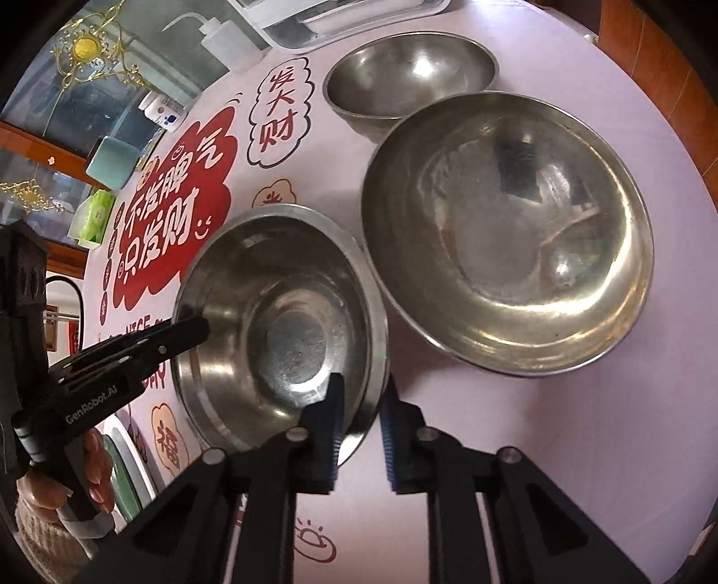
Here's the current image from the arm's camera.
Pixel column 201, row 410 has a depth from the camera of 15 cm.
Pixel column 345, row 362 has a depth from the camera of 15 cm.
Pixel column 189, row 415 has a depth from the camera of 14 cm.
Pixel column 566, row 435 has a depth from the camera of 11 cm.
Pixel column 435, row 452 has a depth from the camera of 7 cm.
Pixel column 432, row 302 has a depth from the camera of 9 cm.
